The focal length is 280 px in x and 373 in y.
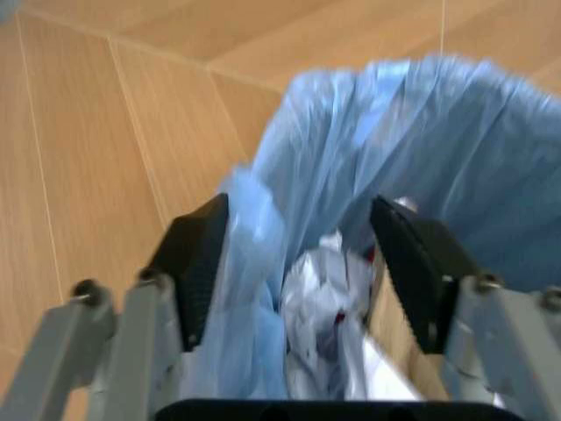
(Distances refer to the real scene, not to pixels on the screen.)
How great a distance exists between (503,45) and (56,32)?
0.870m

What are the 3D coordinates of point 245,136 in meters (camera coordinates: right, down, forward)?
(-0.053, -0.093, 0.466)

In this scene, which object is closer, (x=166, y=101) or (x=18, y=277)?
(x=18, y=277)

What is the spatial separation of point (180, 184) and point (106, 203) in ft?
0.366

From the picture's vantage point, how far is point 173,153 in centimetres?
45.6

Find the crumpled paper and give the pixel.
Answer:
(319, 289)

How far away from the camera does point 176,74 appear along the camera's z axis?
51.6 centimetres

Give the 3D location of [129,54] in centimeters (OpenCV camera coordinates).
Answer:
(-28.2, -22.3, 53.5)

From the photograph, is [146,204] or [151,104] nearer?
[146,204]

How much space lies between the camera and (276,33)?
1.806ft

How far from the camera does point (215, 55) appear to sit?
53.0cm

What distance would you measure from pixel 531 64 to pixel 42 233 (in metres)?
0.856

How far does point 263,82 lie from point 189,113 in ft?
0.442

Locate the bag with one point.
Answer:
[421, 149]

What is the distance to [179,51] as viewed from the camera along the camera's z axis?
535 mm

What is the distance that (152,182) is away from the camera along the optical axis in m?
0.437

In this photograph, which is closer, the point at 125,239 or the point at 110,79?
the point at 125,239

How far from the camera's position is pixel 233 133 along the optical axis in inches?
18.40

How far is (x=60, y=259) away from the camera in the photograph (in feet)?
1.316
